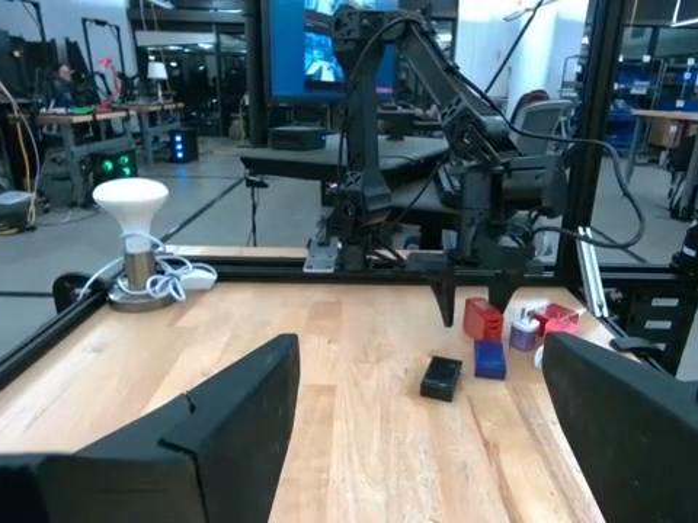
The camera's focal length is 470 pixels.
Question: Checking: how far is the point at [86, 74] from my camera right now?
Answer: By my estimate, the point at [86, 74] is 461.4 cm from the camera.

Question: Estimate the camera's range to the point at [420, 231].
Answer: From where the picture was taken, the point at [420, 231] is about 107.5 cm away.

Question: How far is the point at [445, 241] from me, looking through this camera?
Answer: The point at [445, 241] lies at roughly 105.3 cm from the camera.

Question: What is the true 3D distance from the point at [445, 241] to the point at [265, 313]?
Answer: The distance from the point at [445, 241] to the point at [265, 313] is 51.8 cm.

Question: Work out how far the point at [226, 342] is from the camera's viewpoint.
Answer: Along the camera's viewing axis, the point at [226, 342] is 60.2 cm out.

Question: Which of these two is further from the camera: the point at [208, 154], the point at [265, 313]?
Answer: Measured from the camera, the farther of the point at [208, 154] and the point at [265, 313] is the point at [208, 154].

